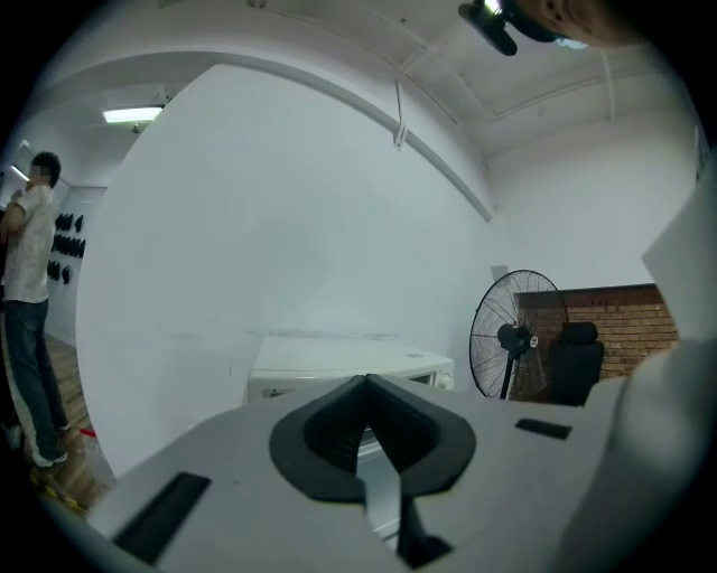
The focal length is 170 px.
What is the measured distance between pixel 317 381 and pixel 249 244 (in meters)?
0.39

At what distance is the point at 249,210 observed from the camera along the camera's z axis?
0.40 meters

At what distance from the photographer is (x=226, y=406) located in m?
0.32

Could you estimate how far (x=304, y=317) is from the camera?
46.4 centimetres

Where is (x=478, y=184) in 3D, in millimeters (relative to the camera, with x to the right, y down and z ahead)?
(1092, -962, 1216)

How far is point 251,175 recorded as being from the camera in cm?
39.5

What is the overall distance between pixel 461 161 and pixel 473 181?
20.6 centimetres

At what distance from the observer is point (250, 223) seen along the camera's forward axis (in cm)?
39.9

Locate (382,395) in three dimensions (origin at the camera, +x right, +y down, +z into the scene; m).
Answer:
(0.013, 0.060, 0.085)

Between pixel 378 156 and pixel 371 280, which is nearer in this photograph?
pixel 371 280

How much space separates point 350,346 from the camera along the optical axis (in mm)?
436

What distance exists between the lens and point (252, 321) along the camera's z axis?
0.39m

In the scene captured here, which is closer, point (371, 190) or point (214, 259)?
point (214, 259)

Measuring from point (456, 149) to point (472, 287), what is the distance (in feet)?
3.80

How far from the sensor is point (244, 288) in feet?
1.27

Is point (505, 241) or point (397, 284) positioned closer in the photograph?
point (397, 284)

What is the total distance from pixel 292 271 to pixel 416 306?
20.09 inches

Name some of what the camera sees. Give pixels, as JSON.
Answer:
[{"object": "black chair", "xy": [577, 359]}, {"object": "brick wall", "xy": [627, 318]}]
